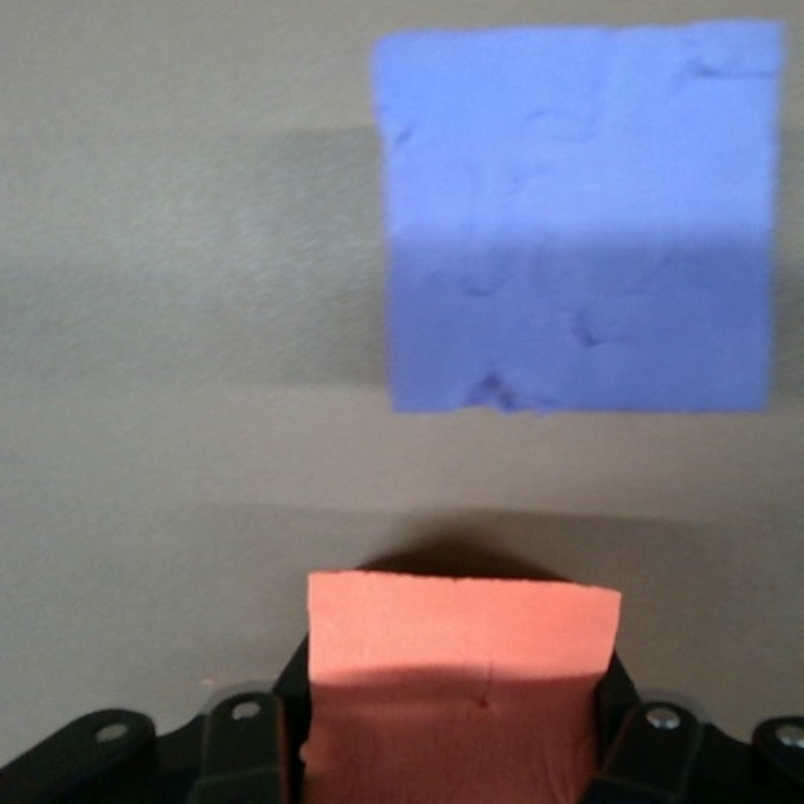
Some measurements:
- the purple-blue cube at x=582, y=212 to the orange block at x=466, y=640 straight line: 8 centimeters.
- farther item, the purple-blue cube vs the orange block: The orange block.
- estimated width of the purple-blue cube: 6 centimeters.
